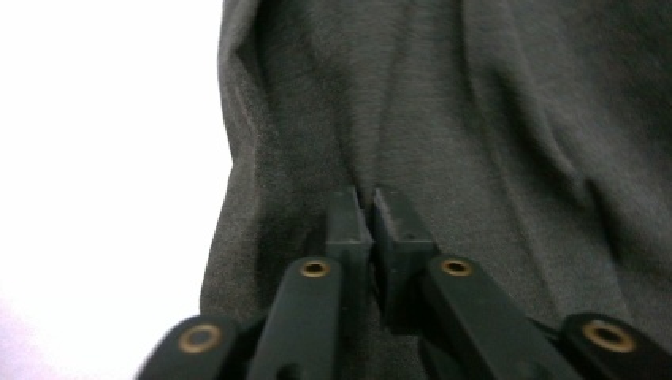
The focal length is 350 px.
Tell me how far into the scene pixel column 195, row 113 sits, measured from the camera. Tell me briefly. Depth: 5.1 inches.
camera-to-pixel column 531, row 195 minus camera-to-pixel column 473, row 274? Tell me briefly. About 2.2 inches.
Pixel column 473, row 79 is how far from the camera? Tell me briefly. Its depth is about 4.8 inches.
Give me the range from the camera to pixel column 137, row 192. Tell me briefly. About 4.8 inches from the camera.
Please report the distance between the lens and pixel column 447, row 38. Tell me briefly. I'd say 4.9 inches.
